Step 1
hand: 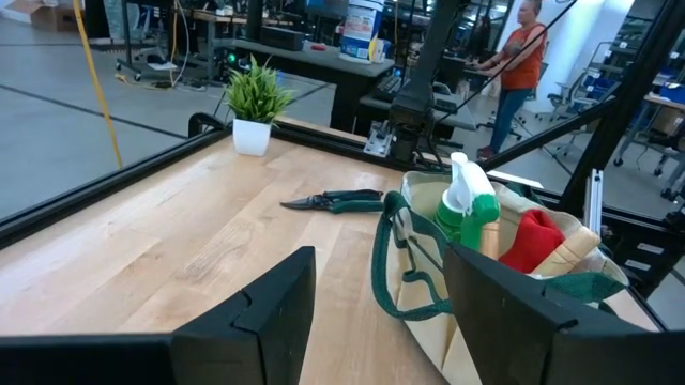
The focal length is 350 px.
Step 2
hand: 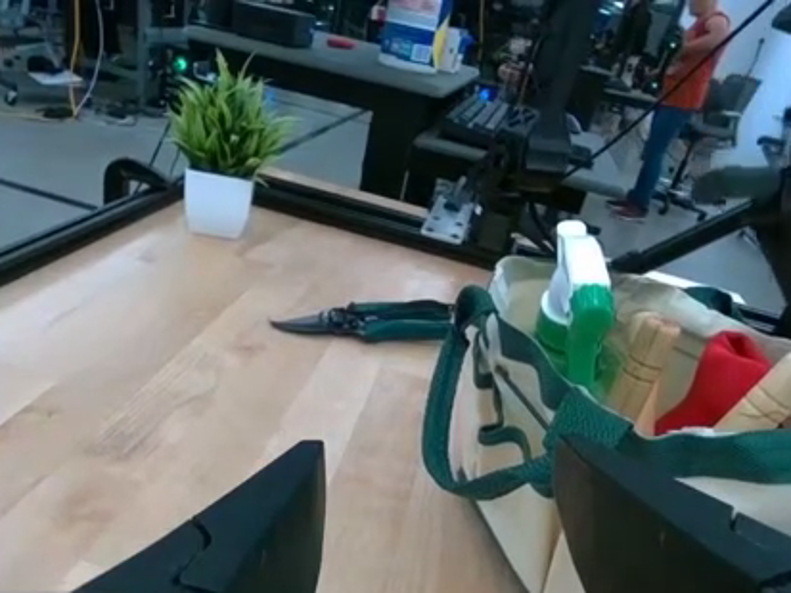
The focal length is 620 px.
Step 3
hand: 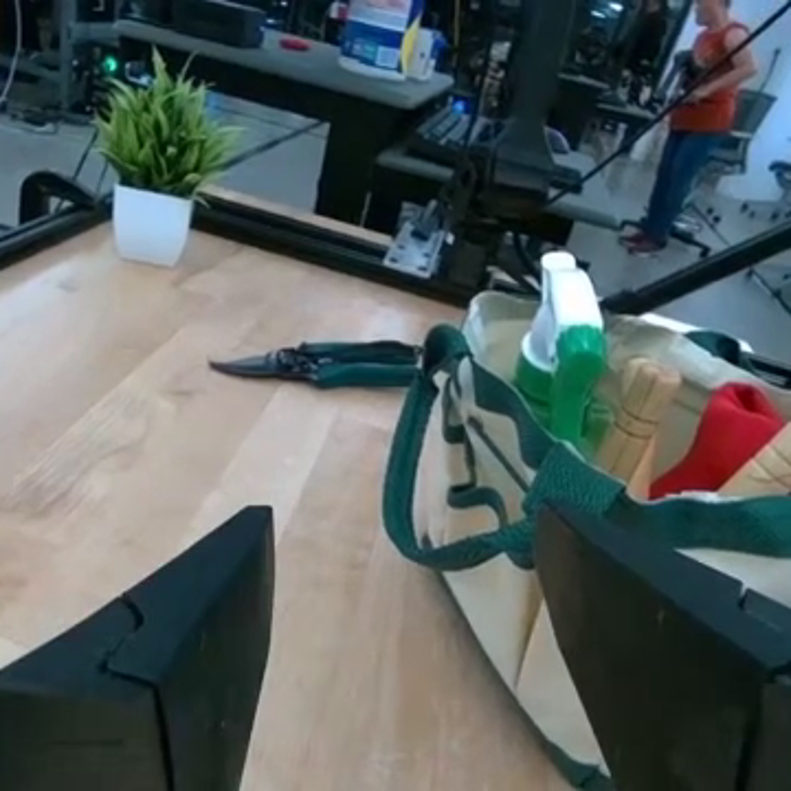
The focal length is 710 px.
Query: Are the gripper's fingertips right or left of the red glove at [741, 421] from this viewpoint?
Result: Left.
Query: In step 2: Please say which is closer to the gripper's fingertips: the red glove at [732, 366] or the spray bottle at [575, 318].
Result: The spray bottle.
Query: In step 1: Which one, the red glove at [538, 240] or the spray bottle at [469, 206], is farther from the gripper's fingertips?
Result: The red glove.
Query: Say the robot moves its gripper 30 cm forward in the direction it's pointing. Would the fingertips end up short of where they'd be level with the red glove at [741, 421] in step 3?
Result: No.
